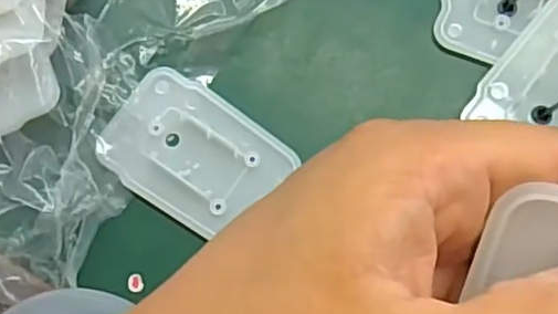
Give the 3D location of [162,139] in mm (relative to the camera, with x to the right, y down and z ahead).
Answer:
(-43, -6, 246)

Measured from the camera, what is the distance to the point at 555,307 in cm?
12.0

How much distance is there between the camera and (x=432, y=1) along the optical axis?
0.255 metres

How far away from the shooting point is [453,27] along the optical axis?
25.2 cm

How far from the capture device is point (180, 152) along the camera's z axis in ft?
0.809

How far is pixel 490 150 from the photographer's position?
0.440 ft

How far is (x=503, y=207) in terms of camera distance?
139 millimetres

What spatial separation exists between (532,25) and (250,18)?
0.330 feet

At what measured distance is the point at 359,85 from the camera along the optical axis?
0.825 ft

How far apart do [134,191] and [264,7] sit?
0.085 m

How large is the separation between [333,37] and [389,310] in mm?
157

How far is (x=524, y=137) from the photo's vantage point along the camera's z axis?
13.8cm

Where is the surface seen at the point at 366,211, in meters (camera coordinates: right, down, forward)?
(0.015, 0.010, 0.124)

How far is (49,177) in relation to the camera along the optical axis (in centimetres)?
22.2

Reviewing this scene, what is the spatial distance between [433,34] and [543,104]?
45 mm

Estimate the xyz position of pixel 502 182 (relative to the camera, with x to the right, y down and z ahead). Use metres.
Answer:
(0.043, 0.005, 0.136)

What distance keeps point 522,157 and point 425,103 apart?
0.113 metres
